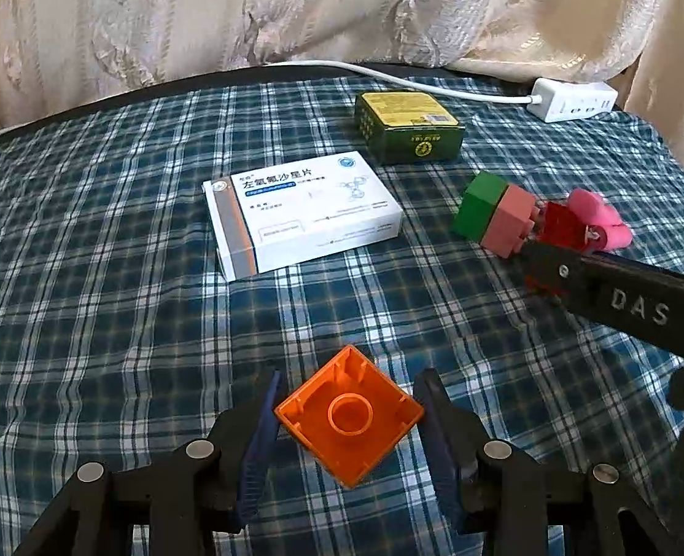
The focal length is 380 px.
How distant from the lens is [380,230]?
20.7cm

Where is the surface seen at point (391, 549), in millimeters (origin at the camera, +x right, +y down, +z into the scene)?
(18, 101, 114)

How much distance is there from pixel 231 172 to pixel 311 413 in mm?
195

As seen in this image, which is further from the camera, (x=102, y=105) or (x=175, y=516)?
(x=102, y=105)

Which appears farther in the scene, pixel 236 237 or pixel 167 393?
pixel 236 237

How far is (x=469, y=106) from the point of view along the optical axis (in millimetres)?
345

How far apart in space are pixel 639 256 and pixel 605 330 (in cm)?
9.4

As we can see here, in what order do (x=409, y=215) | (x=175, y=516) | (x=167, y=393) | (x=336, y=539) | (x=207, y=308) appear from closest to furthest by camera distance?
(x=175, y=516) < (x=336, y=539) < (x=167, y=393) < (x=207, y=308) < (x=409, y=215)

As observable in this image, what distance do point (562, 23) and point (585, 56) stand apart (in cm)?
6.2

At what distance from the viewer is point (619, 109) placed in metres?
0.433

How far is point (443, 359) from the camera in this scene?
0.549 feet

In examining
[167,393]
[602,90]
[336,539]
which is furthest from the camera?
[602,90]

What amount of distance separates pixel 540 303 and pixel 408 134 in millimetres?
141

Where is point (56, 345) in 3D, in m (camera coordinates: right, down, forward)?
(-0.150, 0.035, 0.155)

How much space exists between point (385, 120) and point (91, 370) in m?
0.234

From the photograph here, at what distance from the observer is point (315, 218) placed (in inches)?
7.65

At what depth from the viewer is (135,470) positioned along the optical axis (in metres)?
0.071

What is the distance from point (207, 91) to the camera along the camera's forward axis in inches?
13.15

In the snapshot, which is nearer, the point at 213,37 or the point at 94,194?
the point at 94,194

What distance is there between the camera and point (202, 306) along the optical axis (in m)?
0.177

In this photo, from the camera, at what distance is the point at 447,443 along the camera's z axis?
81 mm

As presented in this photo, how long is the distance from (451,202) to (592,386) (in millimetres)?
147

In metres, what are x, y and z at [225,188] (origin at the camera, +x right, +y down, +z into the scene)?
(-0.067, -0.051, 0.204)
